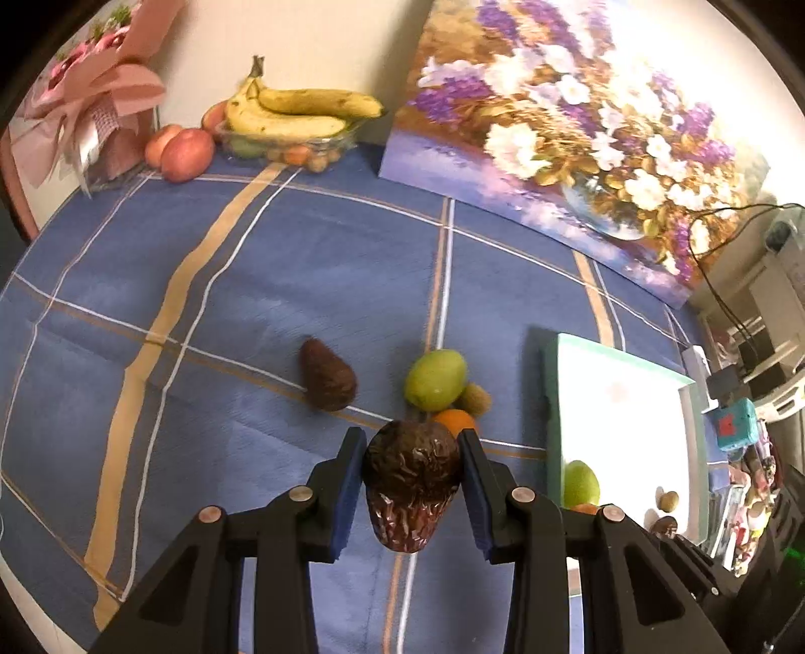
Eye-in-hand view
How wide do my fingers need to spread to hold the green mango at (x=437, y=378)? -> 3.8 centimetres.
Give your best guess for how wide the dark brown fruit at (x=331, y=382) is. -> 3.4 centimetres.
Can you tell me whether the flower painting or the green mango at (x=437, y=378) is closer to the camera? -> The green mango.
